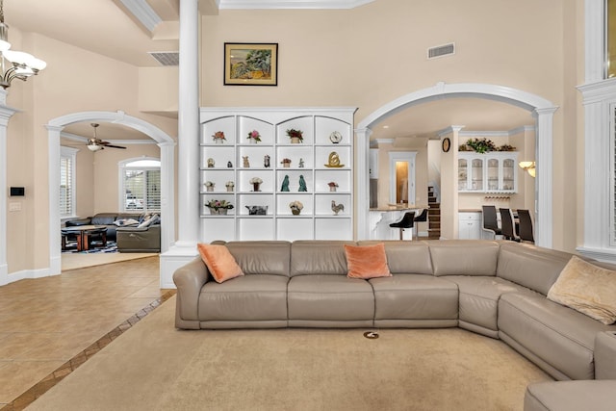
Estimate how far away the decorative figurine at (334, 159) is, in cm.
528.1
